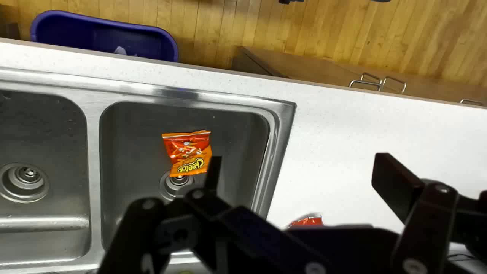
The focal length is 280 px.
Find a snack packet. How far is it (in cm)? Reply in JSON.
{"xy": [188, 148], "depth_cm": 74.8}
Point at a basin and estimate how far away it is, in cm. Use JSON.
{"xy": [83, 124], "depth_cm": 55.4}
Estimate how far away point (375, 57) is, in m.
1.601
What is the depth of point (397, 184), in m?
0.133
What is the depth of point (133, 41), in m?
0.988
